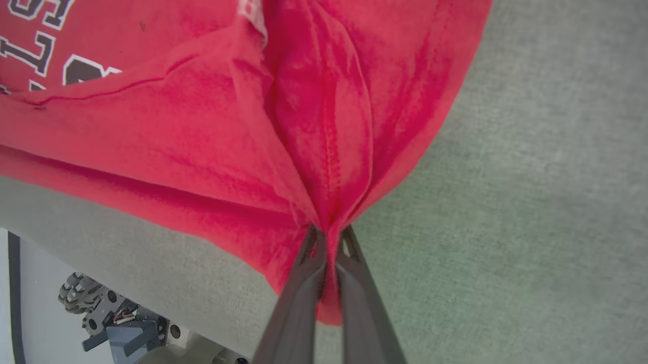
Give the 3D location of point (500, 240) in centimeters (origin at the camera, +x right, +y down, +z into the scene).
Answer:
(7.9, 2.7, 11.0)

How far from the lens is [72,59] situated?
0.143 m

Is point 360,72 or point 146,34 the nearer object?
point 360,72

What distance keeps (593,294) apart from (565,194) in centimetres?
4.6

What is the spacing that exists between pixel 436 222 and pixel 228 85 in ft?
0.391

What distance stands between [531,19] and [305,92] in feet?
0.323

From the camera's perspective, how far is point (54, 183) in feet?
0.538

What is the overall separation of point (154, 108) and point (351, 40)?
10.9cm

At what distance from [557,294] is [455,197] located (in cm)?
6.1

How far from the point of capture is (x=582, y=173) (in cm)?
9.9

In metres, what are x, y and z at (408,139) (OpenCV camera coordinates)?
(0.036, -0.017, 0.105)

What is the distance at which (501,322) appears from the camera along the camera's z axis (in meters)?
0.115

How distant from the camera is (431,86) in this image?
0.101 metres

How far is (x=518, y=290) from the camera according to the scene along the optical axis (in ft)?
0.363

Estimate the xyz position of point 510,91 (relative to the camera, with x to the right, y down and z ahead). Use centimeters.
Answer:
(7.9, -3.8, 10.3)

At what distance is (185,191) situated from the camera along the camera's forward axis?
5.74 inches

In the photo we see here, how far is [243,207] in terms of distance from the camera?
0.137 meters

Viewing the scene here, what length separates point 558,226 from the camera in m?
0.103

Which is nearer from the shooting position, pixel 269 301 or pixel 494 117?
pixel 494 117

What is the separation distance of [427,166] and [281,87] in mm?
76

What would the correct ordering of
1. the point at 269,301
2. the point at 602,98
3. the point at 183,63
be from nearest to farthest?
1. the point at 602,98
2. the point at 183,63
3. the point at 269,301

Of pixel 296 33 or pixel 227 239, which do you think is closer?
pixel 296 33

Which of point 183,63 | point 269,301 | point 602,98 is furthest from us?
point 269,301
